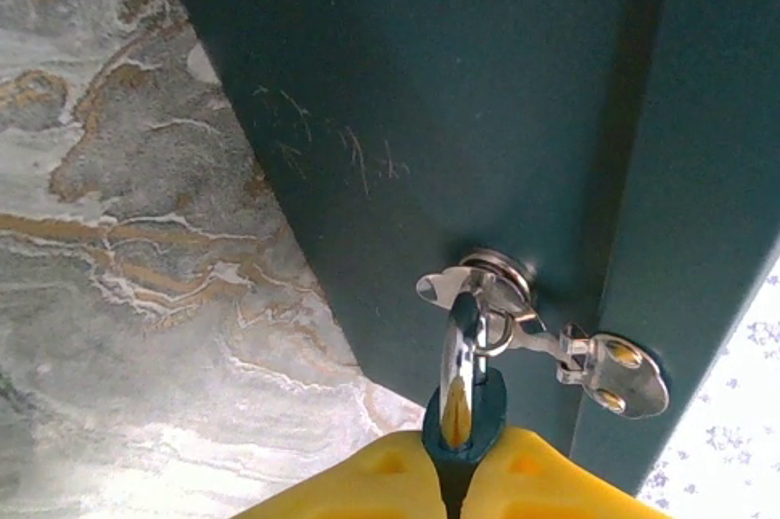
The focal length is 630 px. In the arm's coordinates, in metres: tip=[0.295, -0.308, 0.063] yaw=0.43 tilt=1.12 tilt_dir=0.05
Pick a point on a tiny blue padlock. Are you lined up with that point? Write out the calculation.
Tiny blue padlock: at (465, 434)
Spot straight below the gripper: (206, 349)
Offset right in the image: about 0.000 m
Offset up in the image: about 0.014 m (measured in the arm's xy plane; from this camera angle, the point appears below the landing spot)
Image right, in the arm's axes = (cos(yaw), sin(yaw)) = (cos(0.43), sin(0.43)) = (0.909, 0.417)
Image up, in the arm's axes = (-sin(yaw), cos(yaw)) = (-0.417, 0.909)
Move = offset right * image right + offset up * image up = 0.000 * (0.909, 0.417) + 0.014 * (-0.417, 0.909) = (-0.006, 0.013) m
Goal = tip + move = (0.295, -0.308) + (-0.006, 0.013) = (0.289, -0.295) m
Distance to move = sqrt((-0.006)^2 + 0.013^2) = 0.014 m
Lined up (within 0.02 m)? 0.014 < 0.02, so yes
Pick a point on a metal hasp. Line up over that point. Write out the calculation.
Metal hasp: at (563, 341)
Spot straight below the gripper: (206, 349)
Offset right in the image: about 0.016 m
Offset up in the image: about 0.019 m
Image right, in the arm's axes = (cos(yaw), sin(yaw)) = (cos(0.43), sin(0.43)) = (0.909, 0.417)
Image up, in the arm's axes = (-sin(yaw), cos(yaw)) = (-0.417, 0.909)
Move = offset right * image right + offset up * image up = 0.016 * (0.909, 0.417) + 0.019 * (-0.417, 0.909) = (0.007, 0.024) m
Goal = tip + move = (0.295, -0.308) + (0.007, 0.024) = (0.302, -0.284) m
Distance to move = sqrt(0.007^2 + 0.024^2) = 0.025 m
Lined up before moving (within 0.02 m)? 0.025 >= 0.02, so no
